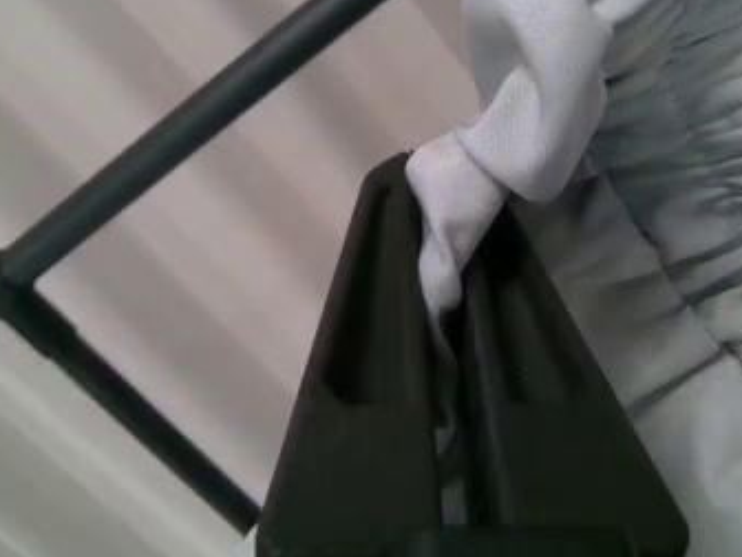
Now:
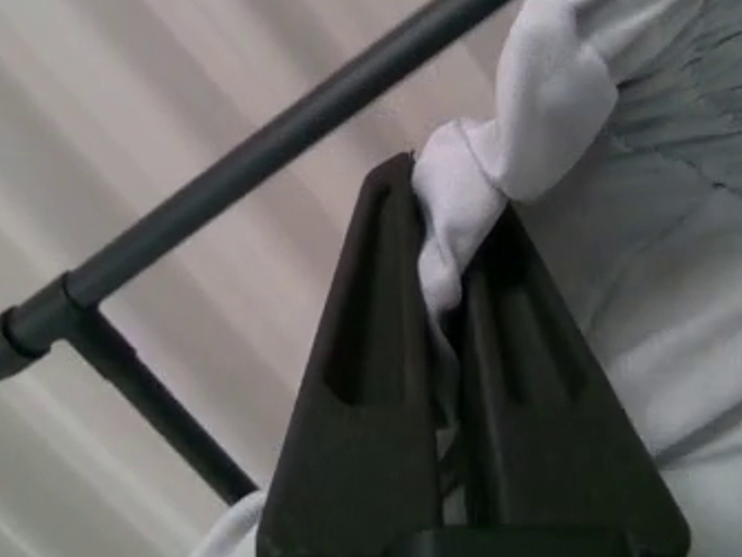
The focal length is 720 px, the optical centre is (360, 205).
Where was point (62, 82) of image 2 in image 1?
[12, 59]
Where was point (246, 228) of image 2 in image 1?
[207, 201]
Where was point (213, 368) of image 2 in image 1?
[179, 344]
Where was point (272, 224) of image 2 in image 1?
[234, 198]
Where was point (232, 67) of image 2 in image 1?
[187, 40]
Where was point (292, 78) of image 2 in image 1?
[249, 50]
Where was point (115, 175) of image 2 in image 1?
[76, 158]
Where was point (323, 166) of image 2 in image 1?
[283, 139]
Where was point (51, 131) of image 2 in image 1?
[3, 109]
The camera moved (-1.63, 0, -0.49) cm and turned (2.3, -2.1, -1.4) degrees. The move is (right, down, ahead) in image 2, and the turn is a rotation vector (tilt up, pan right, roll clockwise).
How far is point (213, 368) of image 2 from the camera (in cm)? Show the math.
In image 1: (179, 344)
Lens distortion: small
Corrected for the turn = (179, 344) rotated by (-2.3, 2.1, 1.4) degrees = (202, 369)
Shift in x = 202 - 213 = -11 px
Pixels from centre = 202 - 360 = -158 px
Depth = (focal length × move right - pixels from centre × move ahead) / shift = (720 × (-1.63) - (-158) × (-0.49)) / (-11) = (-1173.6 - 77.42) / (-11) = -1251.02 / (-11) = 113.7 cm
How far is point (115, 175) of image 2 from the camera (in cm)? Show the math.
In image 1: (76, 158)
Lens distortion: small
Corrected for the turn = (76, 158) rotated by (-2.3, 2.1, 1.4) degrees = (107, 181)
Shift in x = 107 - 115 = -8 px, too small to triangulate
Estimated depth ≈ 103.4 cm
